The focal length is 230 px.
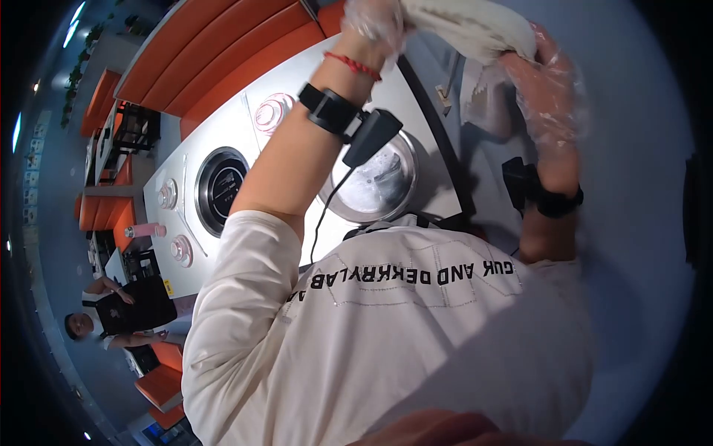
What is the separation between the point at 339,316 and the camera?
0.521ft

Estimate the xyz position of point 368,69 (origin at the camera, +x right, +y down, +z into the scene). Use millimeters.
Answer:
(14, -137, 190)

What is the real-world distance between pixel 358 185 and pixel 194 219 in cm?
80.1

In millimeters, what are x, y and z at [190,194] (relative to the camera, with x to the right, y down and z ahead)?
(-774, -84, 882)

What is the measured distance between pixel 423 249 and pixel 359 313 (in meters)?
0.10

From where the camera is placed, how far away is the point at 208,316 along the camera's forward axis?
0.473 feet

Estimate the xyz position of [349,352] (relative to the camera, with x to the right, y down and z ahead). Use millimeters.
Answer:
(-3, 97, 136)

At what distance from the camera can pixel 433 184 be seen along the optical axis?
2.053 ft

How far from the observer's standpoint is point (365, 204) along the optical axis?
65.2 centimetres

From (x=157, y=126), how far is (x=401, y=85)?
11.060 ft

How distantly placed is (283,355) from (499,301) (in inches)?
7.03

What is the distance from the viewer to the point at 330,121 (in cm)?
20.6

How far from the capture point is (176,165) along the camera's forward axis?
0.91 meters

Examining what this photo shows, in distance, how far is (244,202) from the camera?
0.23 metres

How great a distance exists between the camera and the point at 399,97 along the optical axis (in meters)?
0.64

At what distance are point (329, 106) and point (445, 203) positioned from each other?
51.2 cm

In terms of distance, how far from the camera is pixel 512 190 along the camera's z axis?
0.24m
